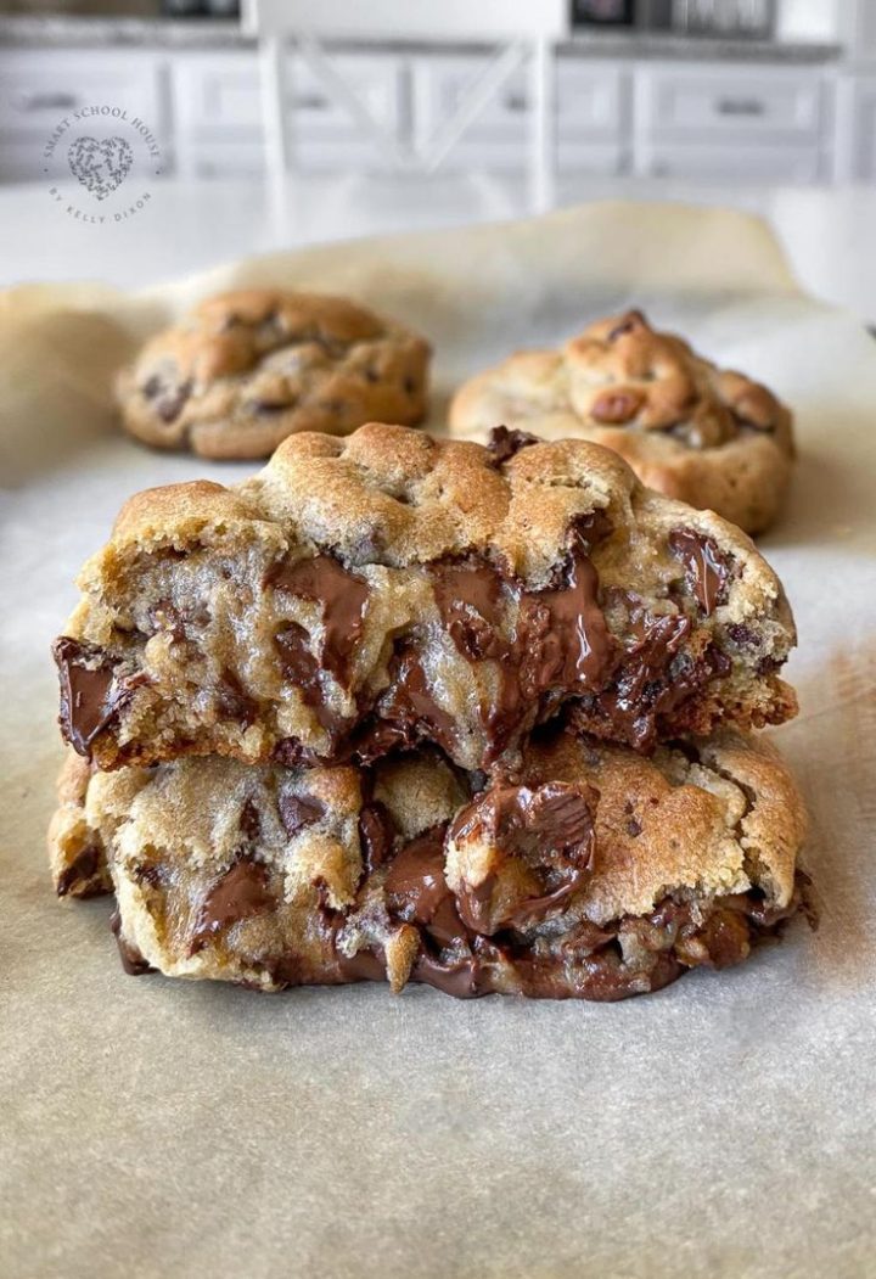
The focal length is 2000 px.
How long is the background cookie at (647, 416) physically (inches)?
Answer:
I'd put the background cookie at (647, 416) at 3.0 in.
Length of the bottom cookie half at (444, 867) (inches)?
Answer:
Around 4.0 in long.
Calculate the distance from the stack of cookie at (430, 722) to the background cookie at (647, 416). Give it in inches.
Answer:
Around 7.6 in.
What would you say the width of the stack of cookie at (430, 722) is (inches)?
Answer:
It measures about 3.9 in.
